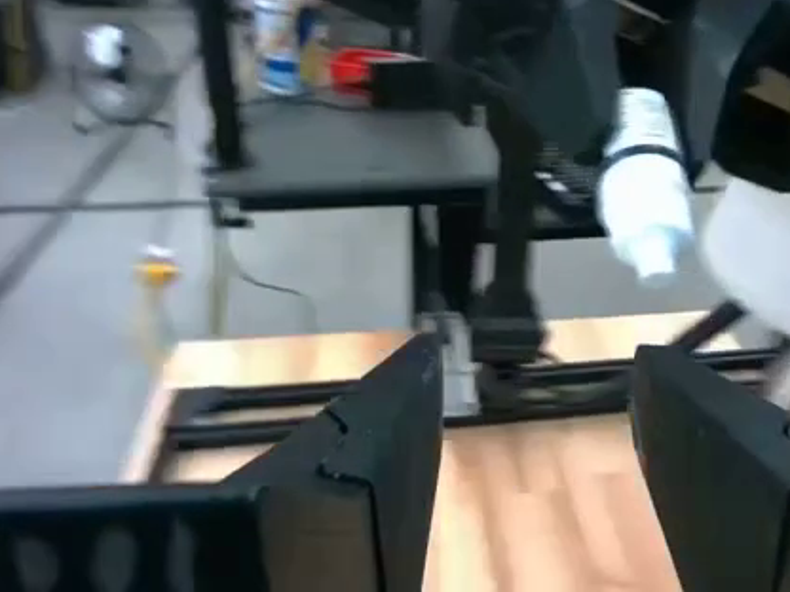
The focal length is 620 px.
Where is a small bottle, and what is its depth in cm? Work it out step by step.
Position in the image: (644, 190)
Edge pixels: (599, 194), (684, 182)
Size in pixels = √((684 − 599)² + (194 − 182)²) = 86 px
Real size ≈ 1.6 cm
Depth = focal length × real size ÷ size in pixels = 620 × 1.6 ÷ 86 = 11.5 cm
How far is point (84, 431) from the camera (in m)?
1.708
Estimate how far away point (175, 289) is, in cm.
228.3
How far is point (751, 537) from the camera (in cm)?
7.0
